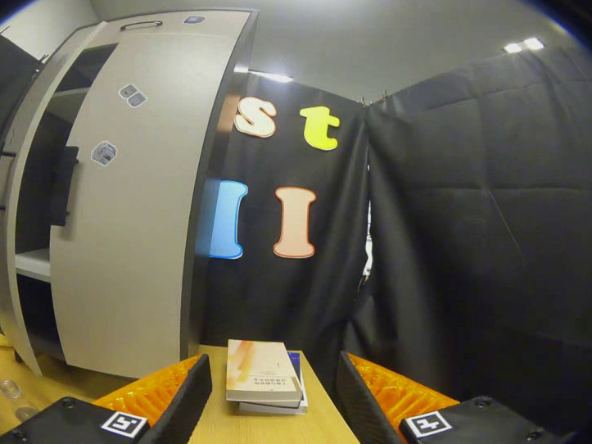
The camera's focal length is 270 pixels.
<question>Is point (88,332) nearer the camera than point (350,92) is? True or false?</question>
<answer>True</answer>
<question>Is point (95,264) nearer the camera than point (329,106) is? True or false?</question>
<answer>True</answer>
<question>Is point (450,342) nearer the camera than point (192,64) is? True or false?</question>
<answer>False</answer>
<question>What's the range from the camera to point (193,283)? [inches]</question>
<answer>16.1</answer>
